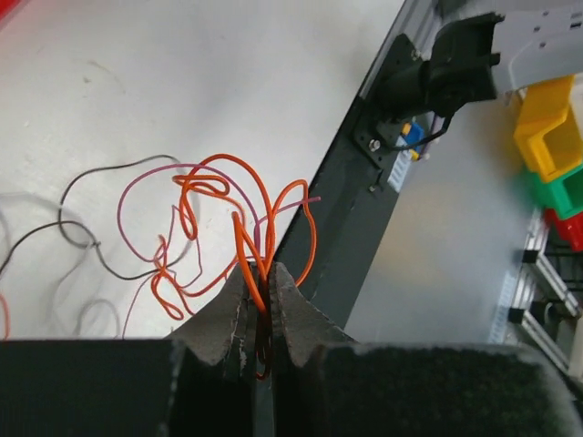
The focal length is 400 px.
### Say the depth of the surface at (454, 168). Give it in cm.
63.9 cm

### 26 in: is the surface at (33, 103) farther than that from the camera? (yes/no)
no

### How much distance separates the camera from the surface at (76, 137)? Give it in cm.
29.8 cm

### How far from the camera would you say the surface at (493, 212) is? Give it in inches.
28.1 in

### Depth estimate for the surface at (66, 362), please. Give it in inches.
1.2 in

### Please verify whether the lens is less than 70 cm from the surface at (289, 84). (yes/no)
yes

